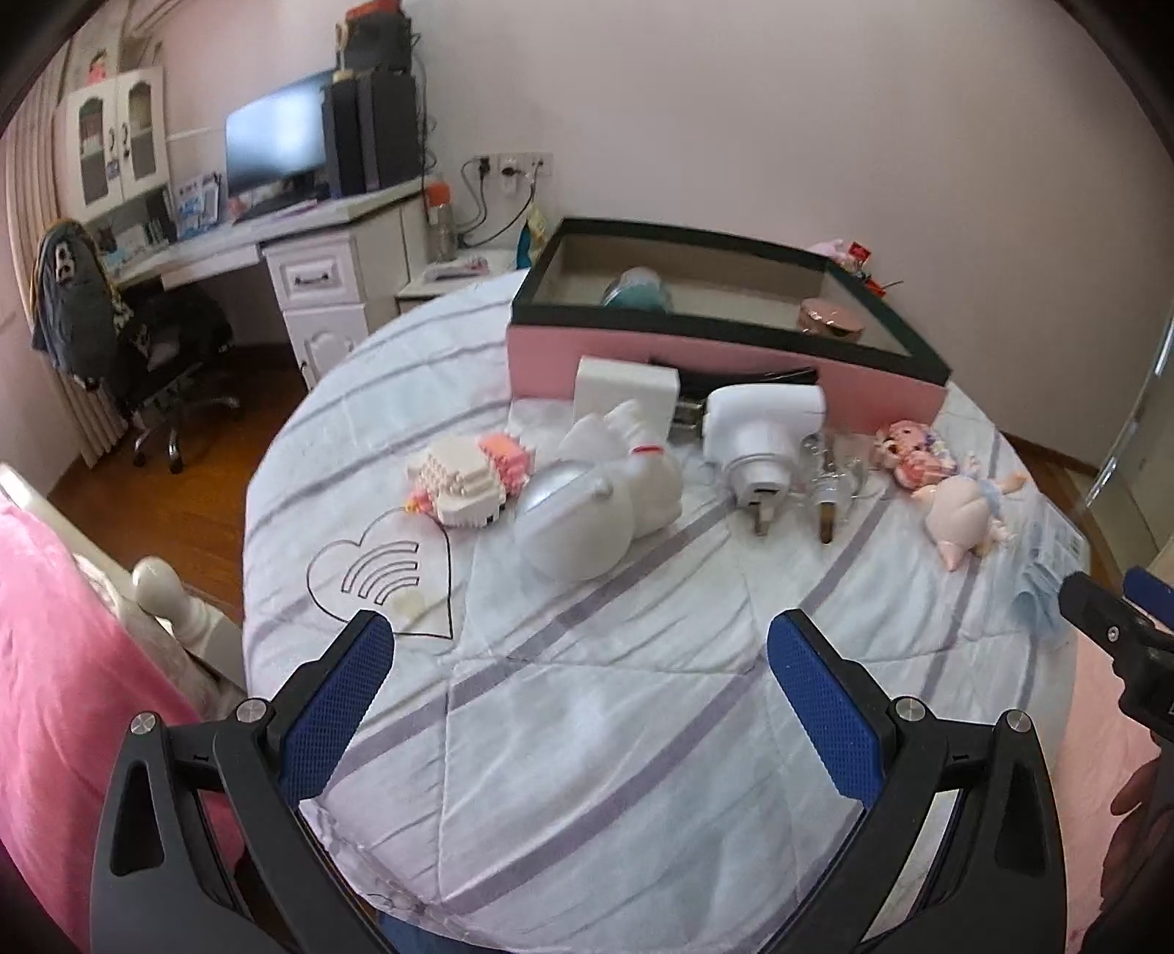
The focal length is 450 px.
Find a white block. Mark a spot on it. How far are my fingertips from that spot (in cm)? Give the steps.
Where the fingertips would meet: at (575, 601), depth ≈ 13.1 cm
White block: at (605, 382), depth ≈ 21.1 cm
Forward = object depth - fingertip depth = 21.1 - 13.1 = 8.0 cm
Right of the fingertips ≈ 1.4 cm
Down from the fingertips ≈ -8.2 cm
Distance = sqrt(forward^2 + right^2 + down^2) = sqrt(8.0^2 + 1.4^2 + (-8.2)^2) = 11.5 cm
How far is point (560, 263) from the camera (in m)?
0.385
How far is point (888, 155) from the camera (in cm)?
88.6
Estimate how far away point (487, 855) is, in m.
0.097
